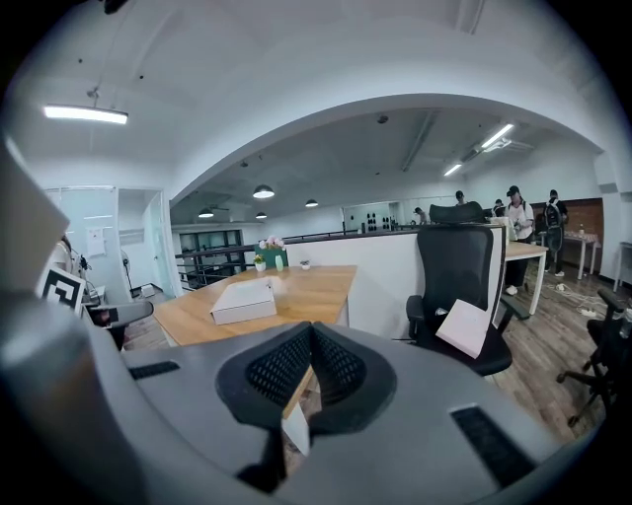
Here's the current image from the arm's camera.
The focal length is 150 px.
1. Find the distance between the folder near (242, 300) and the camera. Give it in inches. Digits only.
21.3
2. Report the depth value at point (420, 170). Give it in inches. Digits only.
182.0
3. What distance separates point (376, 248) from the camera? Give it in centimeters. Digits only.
103.9
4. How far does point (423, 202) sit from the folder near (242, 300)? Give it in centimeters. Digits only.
645.6
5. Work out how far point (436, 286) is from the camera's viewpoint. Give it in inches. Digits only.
31.4
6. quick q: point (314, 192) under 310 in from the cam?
yes
